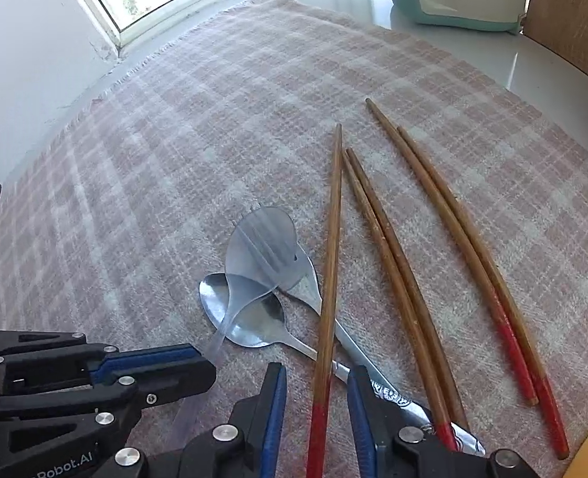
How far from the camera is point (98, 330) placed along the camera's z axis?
19.1 cm

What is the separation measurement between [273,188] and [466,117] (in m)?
0.147

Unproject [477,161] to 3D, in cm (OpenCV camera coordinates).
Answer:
(11.6, -5.4, 18.1)

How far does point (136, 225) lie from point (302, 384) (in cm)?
16.7

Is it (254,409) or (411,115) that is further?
(411,115)

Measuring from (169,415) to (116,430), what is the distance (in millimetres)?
79

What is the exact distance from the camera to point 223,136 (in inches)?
9.54

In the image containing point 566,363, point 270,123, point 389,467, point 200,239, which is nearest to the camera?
point 389,467

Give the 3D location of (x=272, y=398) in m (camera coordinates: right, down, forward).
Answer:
(-0.007, 0.048, 0.090)

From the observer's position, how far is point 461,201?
0.170 m

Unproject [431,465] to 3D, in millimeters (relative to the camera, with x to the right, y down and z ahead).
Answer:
(32, 52, 57)

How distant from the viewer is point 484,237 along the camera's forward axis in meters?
0.157

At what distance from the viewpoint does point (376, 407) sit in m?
0.085

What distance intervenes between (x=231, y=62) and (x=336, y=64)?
0.117 m

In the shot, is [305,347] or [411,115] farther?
[411,115]

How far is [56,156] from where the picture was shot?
333 millimetres

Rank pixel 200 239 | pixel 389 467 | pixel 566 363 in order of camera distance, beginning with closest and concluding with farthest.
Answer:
1. pixel 389 467
2. pixel 566 363
3. pixel 200 239

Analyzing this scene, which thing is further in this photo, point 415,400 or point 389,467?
point 415,400

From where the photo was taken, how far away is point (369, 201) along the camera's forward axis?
17.8cm

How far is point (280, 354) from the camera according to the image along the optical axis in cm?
15.6

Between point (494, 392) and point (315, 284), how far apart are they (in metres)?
0.108

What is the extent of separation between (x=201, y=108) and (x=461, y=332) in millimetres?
270

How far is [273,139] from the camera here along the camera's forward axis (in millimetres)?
227
